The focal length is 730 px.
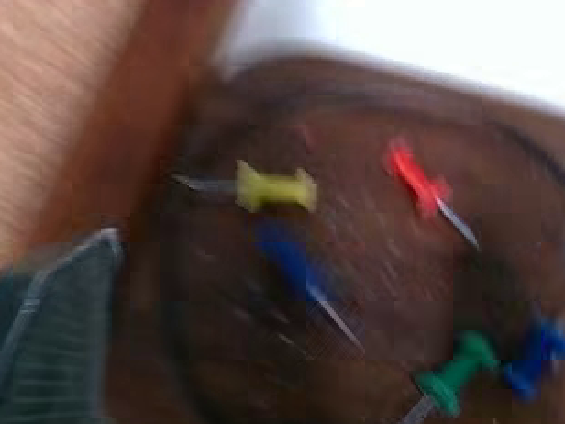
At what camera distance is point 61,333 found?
76 millimetres

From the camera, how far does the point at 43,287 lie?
0.074 meters

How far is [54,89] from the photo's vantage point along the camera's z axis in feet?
0.498

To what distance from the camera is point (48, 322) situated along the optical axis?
73mm

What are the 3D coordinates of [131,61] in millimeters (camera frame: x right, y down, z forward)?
(-33, -32, 154)

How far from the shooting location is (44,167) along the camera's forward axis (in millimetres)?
143

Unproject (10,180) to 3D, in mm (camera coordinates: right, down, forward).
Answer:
(-55, -6, 141)

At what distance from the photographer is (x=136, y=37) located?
0.517ft

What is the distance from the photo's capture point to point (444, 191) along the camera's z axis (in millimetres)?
151

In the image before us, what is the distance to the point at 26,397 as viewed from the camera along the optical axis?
6.6cm

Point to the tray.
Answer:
[210,358]
